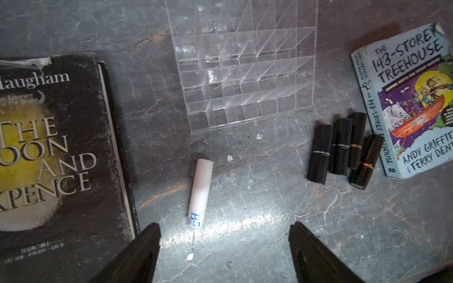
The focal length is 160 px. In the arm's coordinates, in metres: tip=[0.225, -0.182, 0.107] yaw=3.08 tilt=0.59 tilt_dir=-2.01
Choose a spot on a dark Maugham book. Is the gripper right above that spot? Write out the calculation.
Dark Maugham book: at (48, 146)
Spot straight below the gripper: (206, 195)
Error right in the picture ≈ -0.142 m
Error up in the picture ≈ 0.049 m
Picture right, in the arm's axes = (cos(yaw), sin(yaw)) = (cos(3.08), sin(3.08)) = (-0.998, 0.062)
Picture up, in the arm's axes = (-sin(yaw), cos(yaw)) = (-0.062, -0.998)
Move = error right · picture right + error up · picture up = -0.142 · (-0.998, 0.062) + 0.049 · (-0.062, -0.998) = (0.139, -0.058) m
New position = tip + move = (0.225, -0.182) + (0.139, -0.058) = (0.364, -0.240) m
Distance to move = √(0.139² + (-0.058)²) = 0.151 m
Lined up (within 0.02 m)? 0.151 ≥ 0.02, so no
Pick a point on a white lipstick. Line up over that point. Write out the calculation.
White lipstick: at (199, 193)
Spot straight below the gripper: (206, 195)
Error right in the picture ≈ -0.007 m
Error up in the picture ≈ 0.002 m
Picture right, in the arm's axes = (cos(yaw), sin(yaw)) = (cos(3.08), sin(3.08)) = (-0.998, 0.062)
Picture up, in the arm's axes = (-sin(yaw), cos(yaw)) = (-0.062, -0.998)
Move = error right · picture right + error up · picture up = -0.007 · (-0.998, 0.062) + 0.002 · (-0.062, -0.998) = (0.007, -0.002) m
New position = tip + move = (0.225, -0.182) + (0.007, -0.002) = (0.232, -0.184) m
Distance to move = √(0.007² + (-0.002)²) = 0.007 m
Lined up to begin with (within 0.02 m)? 0.007 < 0.02, so yes
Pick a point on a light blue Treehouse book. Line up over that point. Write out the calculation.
Light blue Treehouse book: at (412, 98)
Spot straight below the gripper: (206, 195)
Error right in the picture ≈ 0.312 m
Error up in the picture ≈ 0.118 m
Picture right, in the arm's axes = (cos(yaw), sin(yaw)) = (cos(3.08), sin(3.08)) = (-0.998, 0.062)
Picture up, in the arm's axes = (-sin(yaw), cos(yaw)) = (-0.062, -0.998)
Move = error right · picture right + error up · picture up = 0.312 · (-0.998, 0.062) + 0.118 · (-0.062, -0.998) = (-0.319, -0.098) m
New position = tip + move = (0.225, -0.182) + (-0.319, -0.098) = (-0.094, -0.280) m
Distance to move = √((-0.319)² + (-0.098)²) = 0.334 m
Lined up to begin with (within 0.02 m)? 0.334 ≥ 0.02, so no
